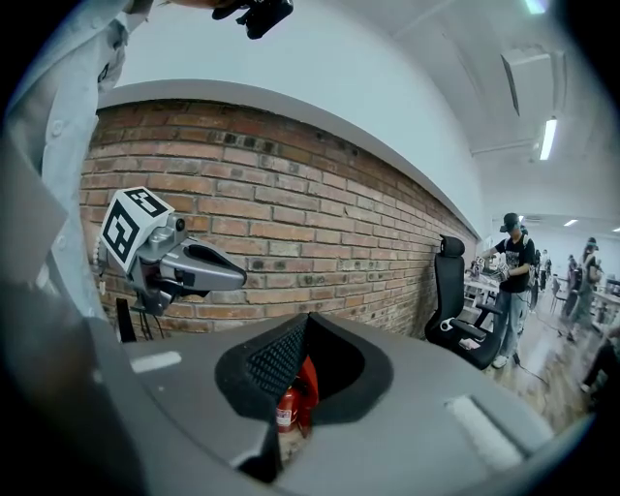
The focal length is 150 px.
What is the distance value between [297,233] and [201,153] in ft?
1.412

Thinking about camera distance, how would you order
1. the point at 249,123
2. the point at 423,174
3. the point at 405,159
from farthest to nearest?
the point at 423,174, the point at 405,159, the point at 249,123

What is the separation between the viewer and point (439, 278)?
0.820m

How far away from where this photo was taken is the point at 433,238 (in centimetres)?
102.3

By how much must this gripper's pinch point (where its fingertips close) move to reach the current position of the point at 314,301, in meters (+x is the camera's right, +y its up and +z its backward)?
(0.023, -0.193, -0.479)

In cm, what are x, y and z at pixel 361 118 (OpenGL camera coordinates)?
(18.9, 46.0, -42.6)

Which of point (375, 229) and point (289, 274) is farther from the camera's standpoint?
point (375, 229)

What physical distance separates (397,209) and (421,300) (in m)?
0.887

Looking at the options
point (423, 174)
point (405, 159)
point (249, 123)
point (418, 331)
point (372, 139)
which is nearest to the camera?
point (249, 123)

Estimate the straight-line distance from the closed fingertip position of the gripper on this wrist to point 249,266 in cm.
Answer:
41.2

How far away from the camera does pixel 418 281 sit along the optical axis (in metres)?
0.970

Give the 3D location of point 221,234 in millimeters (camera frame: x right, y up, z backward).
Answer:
(-283, 26, -421)

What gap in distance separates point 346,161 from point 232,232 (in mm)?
547

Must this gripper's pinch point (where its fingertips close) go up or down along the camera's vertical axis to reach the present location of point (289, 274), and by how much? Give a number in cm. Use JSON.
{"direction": "down", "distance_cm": 6.3}

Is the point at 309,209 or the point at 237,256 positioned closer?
the point at 237,256

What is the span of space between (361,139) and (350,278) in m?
0.604

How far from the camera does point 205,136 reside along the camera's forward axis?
1.168ft

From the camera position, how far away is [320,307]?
0.601 meters

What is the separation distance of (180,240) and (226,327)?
0.432 metres

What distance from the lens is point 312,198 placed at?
1.777ft

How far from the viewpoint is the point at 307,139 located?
505 millimetres

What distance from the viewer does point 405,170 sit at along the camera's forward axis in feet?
2.144

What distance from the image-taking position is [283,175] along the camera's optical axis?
0.486m

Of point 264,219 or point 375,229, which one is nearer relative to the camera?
point 264,219

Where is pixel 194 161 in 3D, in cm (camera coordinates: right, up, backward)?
(-37.1, 26.1, -35.6)

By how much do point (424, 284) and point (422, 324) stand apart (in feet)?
1.718

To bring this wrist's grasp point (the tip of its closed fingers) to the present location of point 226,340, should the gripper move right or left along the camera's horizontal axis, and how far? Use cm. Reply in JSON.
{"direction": "left", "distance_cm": 3.2}
